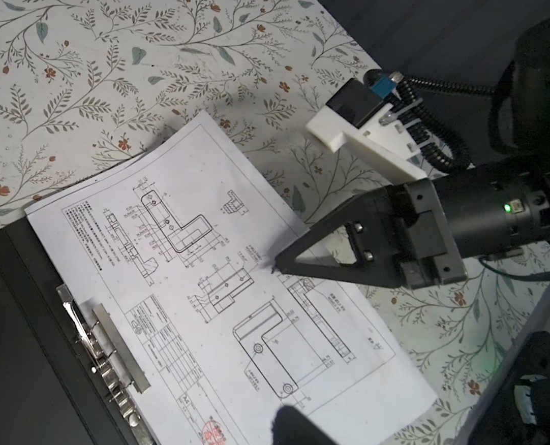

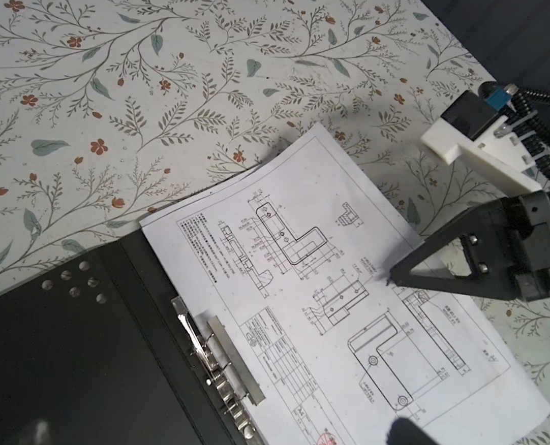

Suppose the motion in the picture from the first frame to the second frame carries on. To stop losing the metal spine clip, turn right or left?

right

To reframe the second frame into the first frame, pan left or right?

right

